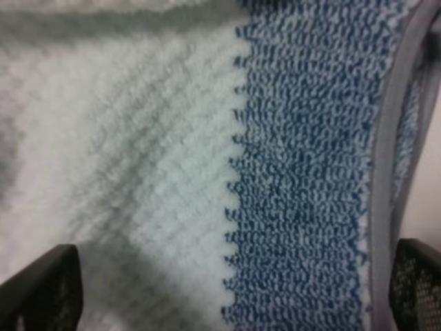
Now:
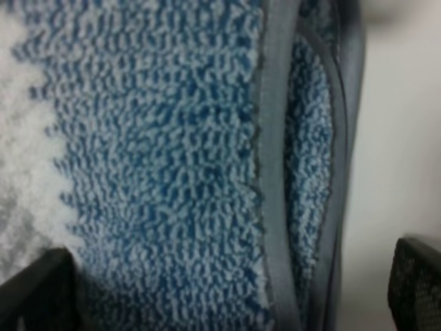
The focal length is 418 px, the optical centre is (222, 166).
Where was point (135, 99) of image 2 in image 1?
[304, 79]
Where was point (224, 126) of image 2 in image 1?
[358, 105]
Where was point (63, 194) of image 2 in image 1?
[236, 136]
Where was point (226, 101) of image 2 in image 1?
[362, 89]
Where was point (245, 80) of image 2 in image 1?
[378, 77]
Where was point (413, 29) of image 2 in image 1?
out of view
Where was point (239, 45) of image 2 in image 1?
[380, 54]
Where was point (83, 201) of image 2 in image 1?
[249, 142]
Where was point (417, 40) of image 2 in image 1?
out of view
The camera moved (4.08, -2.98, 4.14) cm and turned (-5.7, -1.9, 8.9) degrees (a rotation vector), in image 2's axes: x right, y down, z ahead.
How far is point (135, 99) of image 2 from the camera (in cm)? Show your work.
Match in image 1: (304, 79)
Lens distortion: small
Corrected for the turn = (304, 79) rotated by (5.7, 1.9, -8.9) degrees = (303, 21)
Disparity in x = 303 - 135 = 168 px
Pixels from centre = 303 - 222 = 81 px
Depth = (focal length · move right - pixels from centre · move ahead) / disparity = (418 · 4.08 - 81 · 4.14) / 168 = (1705.44 - 335.34) / 168 = 1370.1 / 168 = 8.2 cm
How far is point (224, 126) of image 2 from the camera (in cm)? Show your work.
Match in image 1: (358, 105)
Lens distortion: small
Corrected for the turn = (358, 105) rotated by (5.7, 1.9, -8.9) degrees = (362, 39)
Disparity in x = 362 - 224 = 138 px
Pixels from centre = 362 - 222 = 140 px
Depth = (focal length · move right - pixels from centre · move ahead) / disparity = (418 · 4.08 - 140 · 4.14) / 138 = (1705.44 - 579.6) / 138 = 1125.84 / 138 = 8.2 cm
